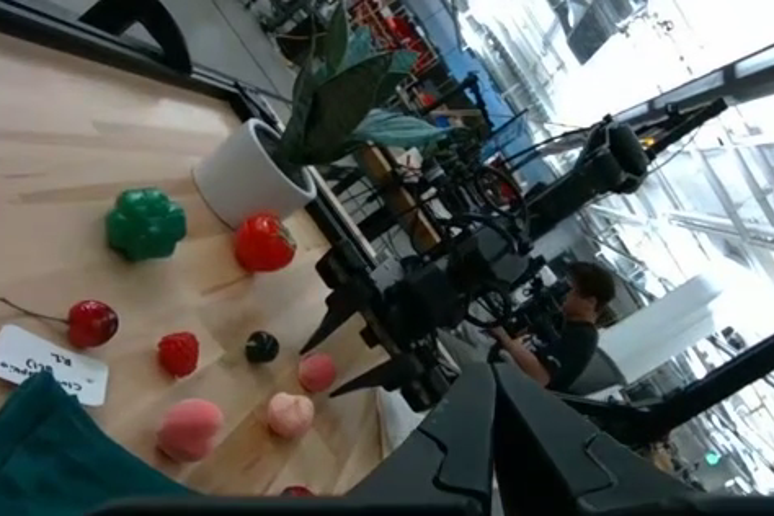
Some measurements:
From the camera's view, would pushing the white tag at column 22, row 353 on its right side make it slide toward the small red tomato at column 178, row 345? no
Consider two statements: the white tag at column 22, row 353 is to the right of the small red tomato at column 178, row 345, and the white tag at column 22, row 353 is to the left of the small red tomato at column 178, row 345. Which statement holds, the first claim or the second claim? the second claim
